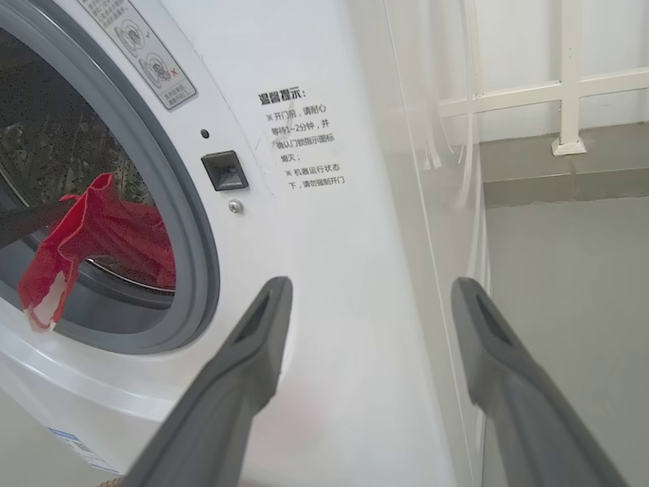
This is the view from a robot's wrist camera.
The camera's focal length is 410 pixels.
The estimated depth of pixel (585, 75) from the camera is 80.9 cm.
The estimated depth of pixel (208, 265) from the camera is 28.4 cm.
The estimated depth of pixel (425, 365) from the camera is 23.7 cm.
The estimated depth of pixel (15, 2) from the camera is 21.0 cm.
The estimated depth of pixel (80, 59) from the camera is 21.9 cm.
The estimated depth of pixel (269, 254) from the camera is 25.4 cm.
